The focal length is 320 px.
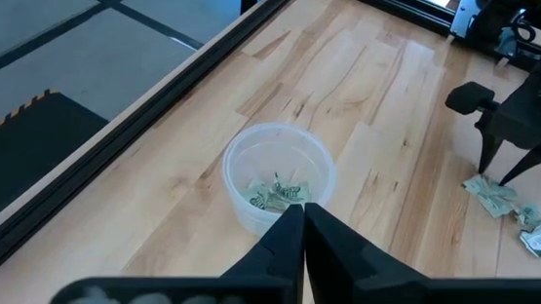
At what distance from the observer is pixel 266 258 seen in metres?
0.066

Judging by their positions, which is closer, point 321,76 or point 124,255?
point 124,255

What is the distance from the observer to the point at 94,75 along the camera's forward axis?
5.426 ft

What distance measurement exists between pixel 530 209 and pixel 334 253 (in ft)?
1.512

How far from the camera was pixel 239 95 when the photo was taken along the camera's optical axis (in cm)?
46.0

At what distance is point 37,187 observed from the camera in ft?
1.080

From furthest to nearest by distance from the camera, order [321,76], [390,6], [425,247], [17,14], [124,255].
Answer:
[17,14]
[390,6]
[321,76]
[425,247]
[124,255]

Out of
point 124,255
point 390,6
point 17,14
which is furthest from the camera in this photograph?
point 17,14

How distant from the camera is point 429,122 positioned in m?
0.480

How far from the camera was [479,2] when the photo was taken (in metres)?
0.670

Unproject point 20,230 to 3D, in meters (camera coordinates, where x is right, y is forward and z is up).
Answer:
(-0.236, 0.299, -0.074)

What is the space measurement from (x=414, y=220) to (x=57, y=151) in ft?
4.824

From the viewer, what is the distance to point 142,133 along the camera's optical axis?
397mm

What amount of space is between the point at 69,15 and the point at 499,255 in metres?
2.336

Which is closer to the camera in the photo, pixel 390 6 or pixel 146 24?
pixel 390 6

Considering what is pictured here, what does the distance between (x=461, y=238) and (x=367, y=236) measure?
12.0 centimetres

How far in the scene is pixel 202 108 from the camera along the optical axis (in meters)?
0.436

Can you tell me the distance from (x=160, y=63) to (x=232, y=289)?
74.66 inches

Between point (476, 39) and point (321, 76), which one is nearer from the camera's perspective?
point (321, 76)

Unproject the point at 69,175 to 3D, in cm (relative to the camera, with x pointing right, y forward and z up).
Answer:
(-21.3, 33.7, -2.6)

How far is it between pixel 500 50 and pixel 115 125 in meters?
0.678

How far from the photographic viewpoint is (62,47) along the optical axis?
1.749m

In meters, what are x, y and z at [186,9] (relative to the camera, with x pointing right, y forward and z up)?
(-0.549, 2.111, 0.936)
